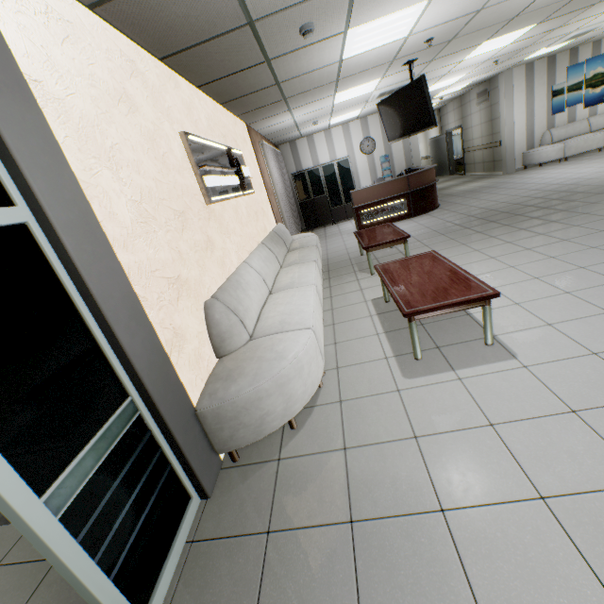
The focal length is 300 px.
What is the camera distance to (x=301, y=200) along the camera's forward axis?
1148cm

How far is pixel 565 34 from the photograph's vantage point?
24.3 feet

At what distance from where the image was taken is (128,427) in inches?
66.5

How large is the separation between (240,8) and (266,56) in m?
1.19

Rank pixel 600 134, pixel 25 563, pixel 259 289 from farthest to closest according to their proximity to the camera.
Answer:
pixel 600 134 → pixel 259 289 → pixel 25 563

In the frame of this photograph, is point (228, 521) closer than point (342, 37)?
Yes

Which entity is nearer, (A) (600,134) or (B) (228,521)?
(B) (228,521)

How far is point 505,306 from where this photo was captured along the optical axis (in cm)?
327

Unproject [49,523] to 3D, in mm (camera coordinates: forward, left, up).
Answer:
(1185, 990, -868)

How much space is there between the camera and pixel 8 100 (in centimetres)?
135

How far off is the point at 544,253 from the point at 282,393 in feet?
13.9

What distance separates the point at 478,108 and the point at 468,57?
668cm

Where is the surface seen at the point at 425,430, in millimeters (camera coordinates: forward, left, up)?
(2127, -867, -907)

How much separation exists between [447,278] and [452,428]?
153cm

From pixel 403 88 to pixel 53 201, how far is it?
6249mm

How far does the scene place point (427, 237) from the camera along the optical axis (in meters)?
6.54

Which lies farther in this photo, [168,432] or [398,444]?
[398,444]

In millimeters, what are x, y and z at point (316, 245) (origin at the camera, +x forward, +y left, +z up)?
(6141, -297, 1142)

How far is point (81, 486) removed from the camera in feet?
4.45

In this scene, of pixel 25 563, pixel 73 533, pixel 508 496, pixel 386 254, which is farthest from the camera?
pixel 386 254

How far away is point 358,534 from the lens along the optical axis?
64.8 inches

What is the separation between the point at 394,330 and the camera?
3453mm

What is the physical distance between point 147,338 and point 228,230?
2322 millimetres
